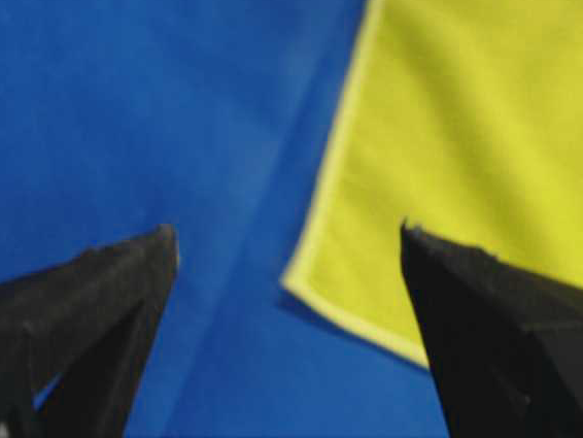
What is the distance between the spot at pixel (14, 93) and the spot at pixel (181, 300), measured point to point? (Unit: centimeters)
10.9
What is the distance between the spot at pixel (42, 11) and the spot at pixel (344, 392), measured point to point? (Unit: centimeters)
19.1
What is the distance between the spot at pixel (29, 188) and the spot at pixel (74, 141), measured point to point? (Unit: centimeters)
2.4
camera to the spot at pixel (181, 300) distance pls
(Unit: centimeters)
22.3
